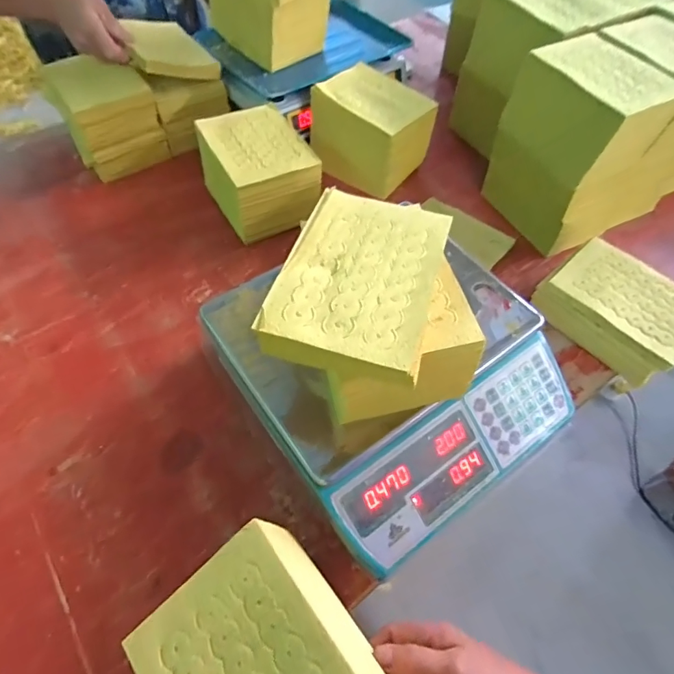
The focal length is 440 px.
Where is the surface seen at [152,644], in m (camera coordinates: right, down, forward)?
(-0.126, 0.211, 0.301)

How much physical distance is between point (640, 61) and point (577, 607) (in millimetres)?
1310

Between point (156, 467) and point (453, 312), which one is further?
point (156, 467)

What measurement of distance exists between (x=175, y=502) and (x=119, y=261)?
365mm

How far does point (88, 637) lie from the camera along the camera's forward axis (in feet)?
1.281

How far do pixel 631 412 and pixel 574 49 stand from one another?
52.51 inches

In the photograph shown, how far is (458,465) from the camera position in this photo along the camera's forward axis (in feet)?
1.430

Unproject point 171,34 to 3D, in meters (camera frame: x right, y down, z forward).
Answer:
(-0.263, -0.479, 0.696)

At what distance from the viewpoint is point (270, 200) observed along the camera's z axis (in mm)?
589

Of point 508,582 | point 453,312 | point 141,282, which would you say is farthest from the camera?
point 508,582

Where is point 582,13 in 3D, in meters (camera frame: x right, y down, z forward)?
(0.341, -0.449, 0.611)

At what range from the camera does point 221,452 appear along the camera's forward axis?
0.481m

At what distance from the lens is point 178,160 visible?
742 millimetres

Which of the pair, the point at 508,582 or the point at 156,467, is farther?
the point at 508,582

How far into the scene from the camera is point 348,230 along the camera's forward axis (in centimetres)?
37.4

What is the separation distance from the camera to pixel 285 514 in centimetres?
45.9

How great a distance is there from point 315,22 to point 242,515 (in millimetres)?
739

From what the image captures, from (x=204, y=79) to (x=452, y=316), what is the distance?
592mm

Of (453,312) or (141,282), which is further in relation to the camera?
(141,282)

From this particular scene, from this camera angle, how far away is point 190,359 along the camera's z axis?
540mm

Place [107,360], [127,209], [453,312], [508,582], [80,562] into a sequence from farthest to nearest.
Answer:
1. [508,582]
2. [127,209]
3. [107,360]
4. [80,562]
5. [453,312]

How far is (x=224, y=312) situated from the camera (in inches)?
18.11

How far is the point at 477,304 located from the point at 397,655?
1.078ft
